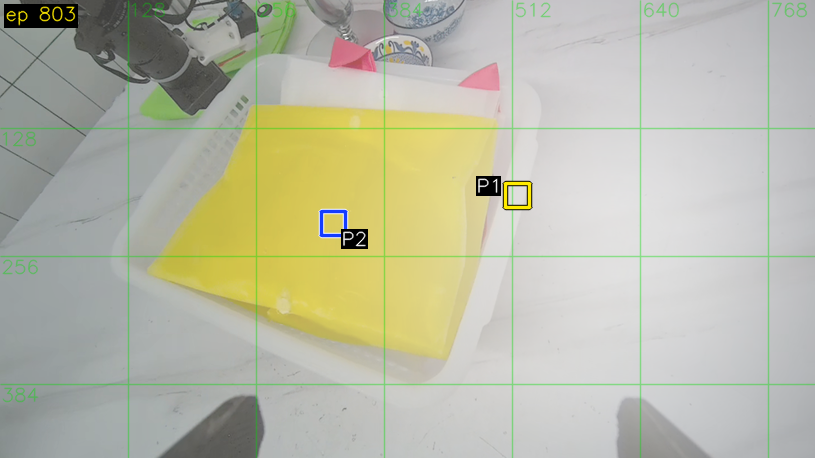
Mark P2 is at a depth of 31 cm.
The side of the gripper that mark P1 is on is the right.
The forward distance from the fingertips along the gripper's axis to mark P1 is 20 cm.
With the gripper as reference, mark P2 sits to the left.
